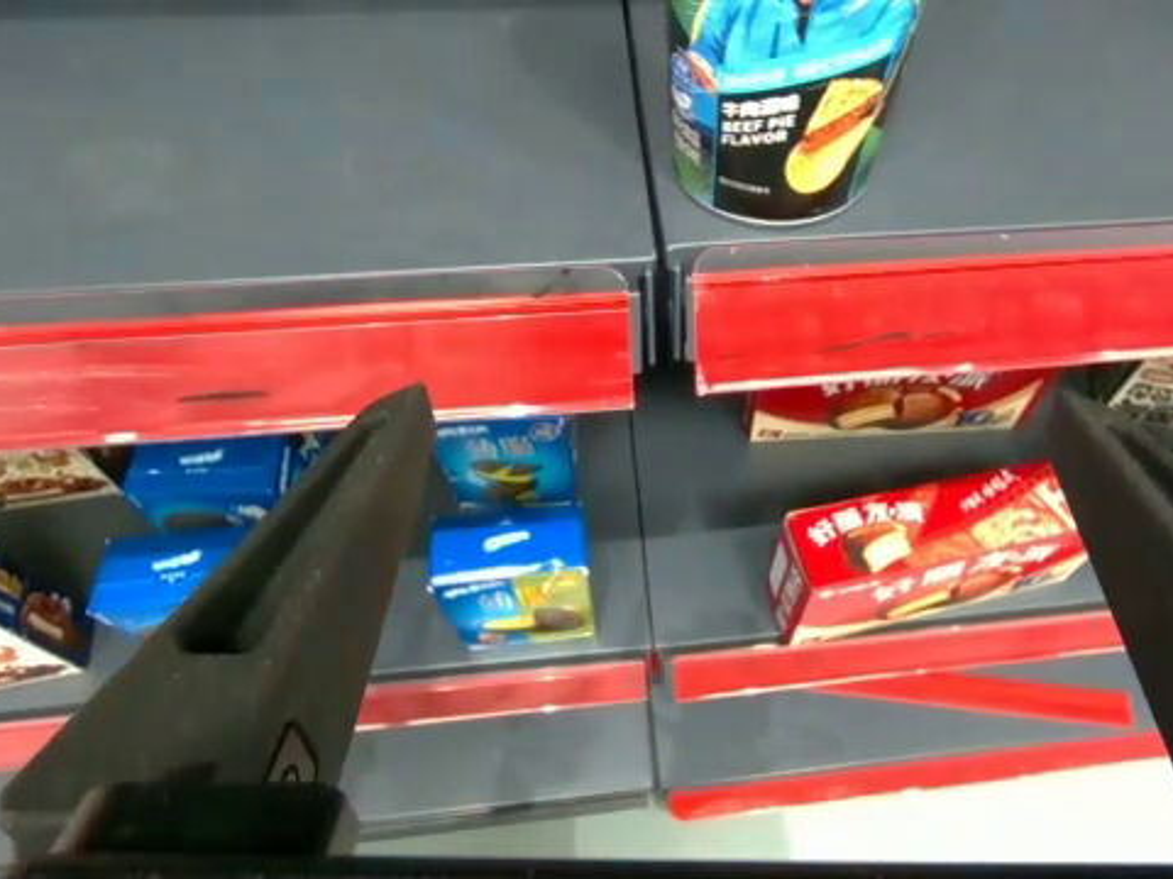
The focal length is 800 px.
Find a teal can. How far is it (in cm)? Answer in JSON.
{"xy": [792, 98], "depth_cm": 21.4}
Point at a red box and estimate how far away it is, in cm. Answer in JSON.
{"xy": [924, 550], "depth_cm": 52.4}
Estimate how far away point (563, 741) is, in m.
0.931
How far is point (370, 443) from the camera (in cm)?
10.6
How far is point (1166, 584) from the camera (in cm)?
9.5
